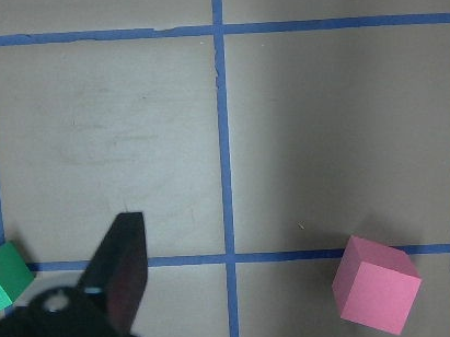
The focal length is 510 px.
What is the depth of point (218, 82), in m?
0.509
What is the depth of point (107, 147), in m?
0.517
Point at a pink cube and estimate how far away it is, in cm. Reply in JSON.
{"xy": [378, 281], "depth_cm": 47.0}
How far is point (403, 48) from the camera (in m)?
0.504
